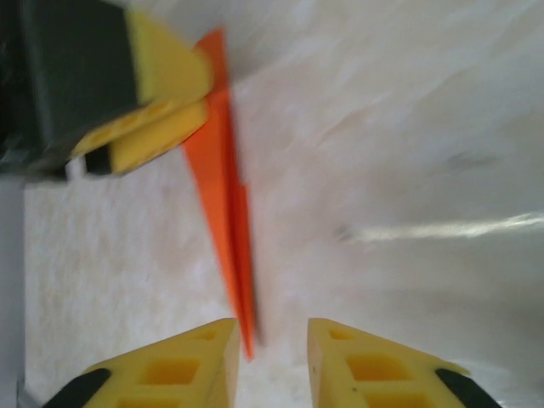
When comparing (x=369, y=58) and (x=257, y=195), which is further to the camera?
(x=257, y=195)

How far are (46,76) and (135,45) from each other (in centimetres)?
2.8

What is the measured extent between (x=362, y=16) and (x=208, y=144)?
0.103 metres

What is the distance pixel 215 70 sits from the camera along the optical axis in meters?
0.204

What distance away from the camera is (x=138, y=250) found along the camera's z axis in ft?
0.883

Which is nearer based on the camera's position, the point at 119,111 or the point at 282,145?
the point at 119,111

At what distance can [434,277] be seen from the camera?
0.119 metres

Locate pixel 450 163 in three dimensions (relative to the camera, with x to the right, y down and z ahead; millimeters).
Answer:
(62, -15, 116)

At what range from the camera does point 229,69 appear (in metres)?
0.198

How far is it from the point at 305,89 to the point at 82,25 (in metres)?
0.094

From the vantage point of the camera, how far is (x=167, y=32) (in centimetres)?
11.8

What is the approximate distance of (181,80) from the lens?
4.86 inches

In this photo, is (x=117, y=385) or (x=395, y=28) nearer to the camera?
(x=117, y=385)

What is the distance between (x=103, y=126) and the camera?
10.8 centimetres

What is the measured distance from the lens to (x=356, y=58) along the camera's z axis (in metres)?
0.142

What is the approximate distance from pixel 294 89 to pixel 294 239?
73 millimetres

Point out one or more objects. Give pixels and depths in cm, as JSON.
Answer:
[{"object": "plane", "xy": [225, 188], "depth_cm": 19.0}]

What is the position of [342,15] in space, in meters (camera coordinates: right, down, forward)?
(0.031, -0.085, 0.147)
